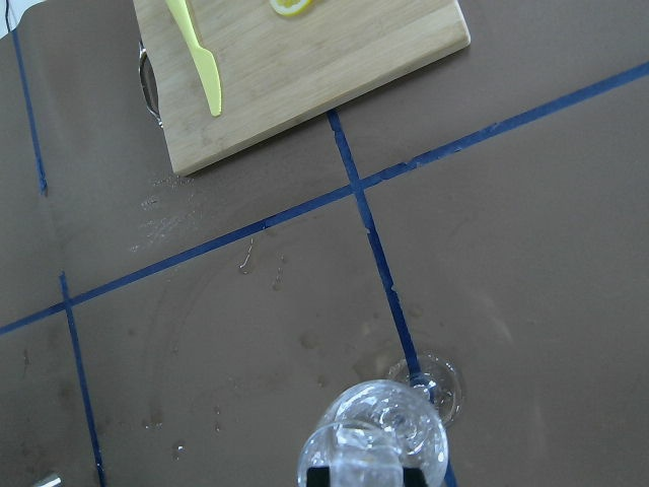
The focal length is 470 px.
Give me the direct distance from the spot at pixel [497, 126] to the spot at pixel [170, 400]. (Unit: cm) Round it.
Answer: 44 cm
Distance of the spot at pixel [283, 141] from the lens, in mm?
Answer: 487 mm
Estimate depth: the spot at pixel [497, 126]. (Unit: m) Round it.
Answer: 0.41 m
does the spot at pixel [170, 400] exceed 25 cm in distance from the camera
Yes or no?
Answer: Yes
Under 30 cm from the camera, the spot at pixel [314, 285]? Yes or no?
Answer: No
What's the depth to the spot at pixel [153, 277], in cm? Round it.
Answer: 54 cm
